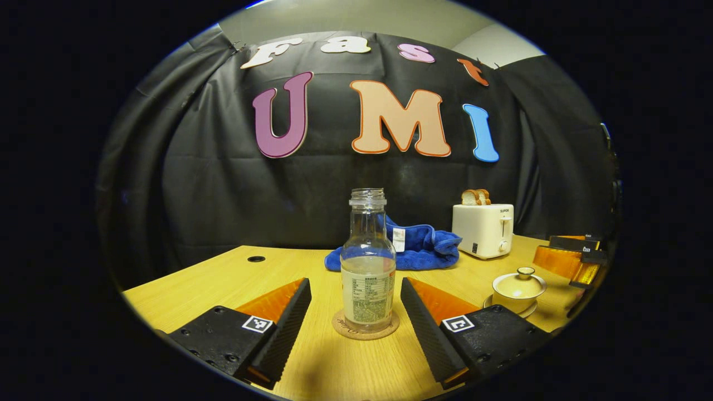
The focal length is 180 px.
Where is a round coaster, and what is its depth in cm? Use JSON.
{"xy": [340, 326], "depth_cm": 18.3}
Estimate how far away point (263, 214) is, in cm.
53.2
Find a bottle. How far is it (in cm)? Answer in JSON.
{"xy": [367, 258], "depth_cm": 15.9}
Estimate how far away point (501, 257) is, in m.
0.350
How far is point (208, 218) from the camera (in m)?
0.512
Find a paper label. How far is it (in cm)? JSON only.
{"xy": [399, 233], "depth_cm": 38.8}
